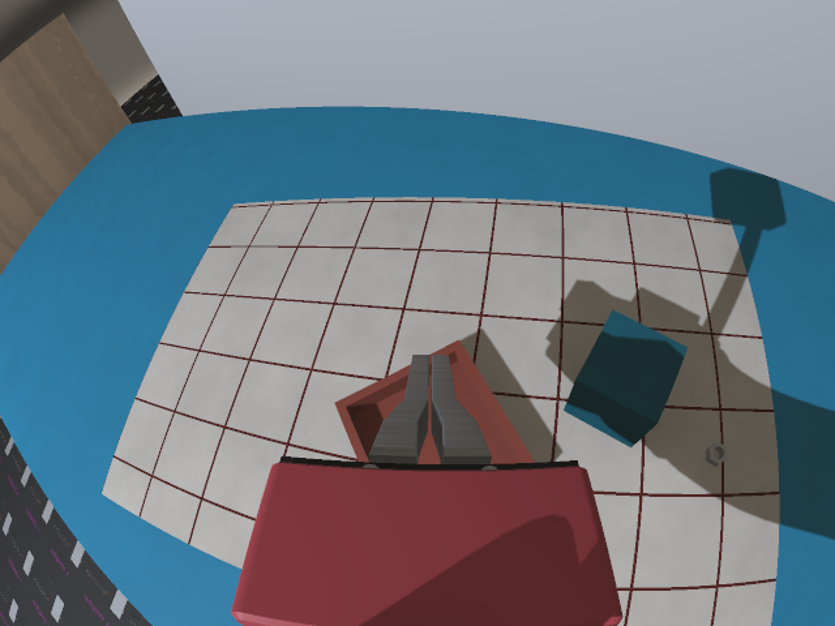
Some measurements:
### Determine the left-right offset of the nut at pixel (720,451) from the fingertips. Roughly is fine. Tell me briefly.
It comes to 0.19 m to the right.

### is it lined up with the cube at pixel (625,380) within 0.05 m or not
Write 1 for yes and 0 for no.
0

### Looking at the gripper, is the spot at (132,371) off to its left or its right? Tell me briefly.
I'm going with left.

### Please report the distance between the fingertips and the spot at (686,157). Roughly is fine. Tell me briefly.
I'd put it at 0.38 m.

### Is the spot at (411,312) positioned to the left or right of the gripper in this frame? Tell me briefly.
Confirmed: left.

